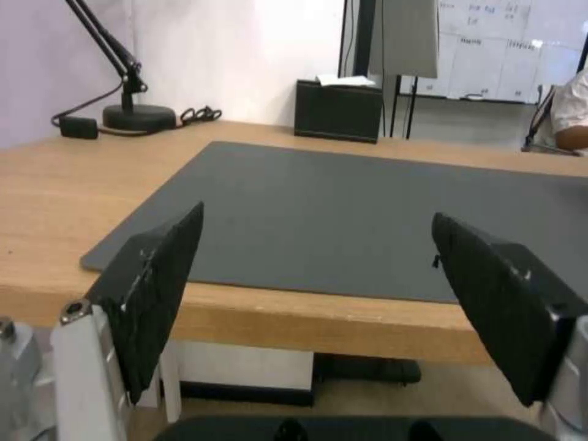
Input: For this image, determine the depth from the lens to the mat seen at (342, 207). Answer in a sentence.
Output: The mat seen at (342, 207) sits 346mm from the camera.
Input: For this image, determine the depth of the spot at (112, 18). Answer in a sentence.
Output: The spot at (112, 18) sits 703mm from the camera.
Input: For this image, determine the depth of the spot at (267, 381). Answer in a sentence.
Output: The spot at (267, 381) sits 1078mm from the camera.
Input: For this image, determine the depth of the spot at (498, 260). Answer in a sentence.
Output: The spot at (498, 260) sits 89mm from the camera.
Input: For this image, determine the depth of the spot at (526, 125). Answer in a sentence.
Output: The spot at (526, 125) sits 2923mm from the camera.
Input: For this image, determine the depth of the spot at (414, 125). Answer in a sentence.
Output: The spot at (414, 125) sits 2926mm from the camera.
